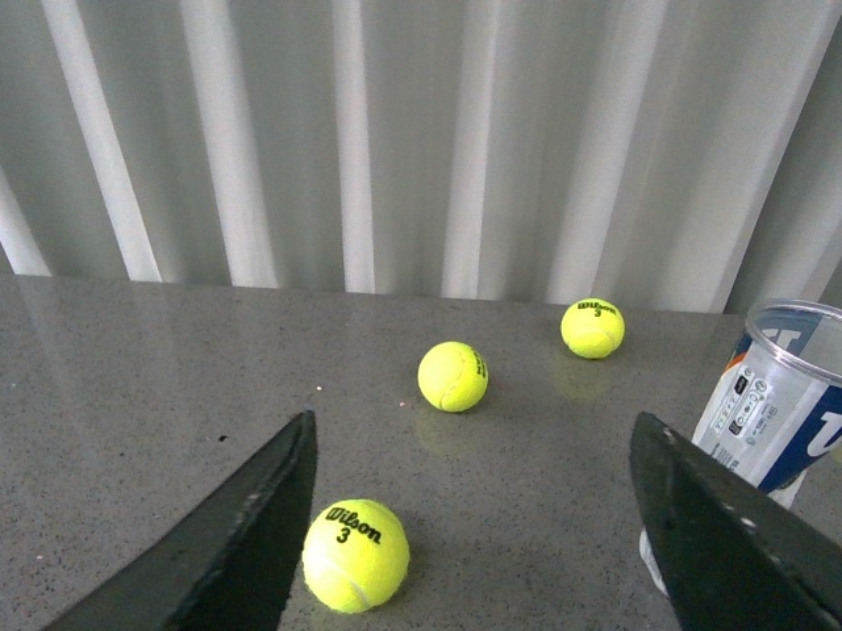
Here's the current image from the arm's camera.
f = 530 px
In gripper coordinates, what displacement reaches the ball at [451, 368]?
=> 2.0 centimetres to the right, 20.7 centimetres down, 31.7 centimetres forward
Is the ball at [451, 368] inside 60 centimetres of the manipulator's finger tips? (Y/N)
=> Y
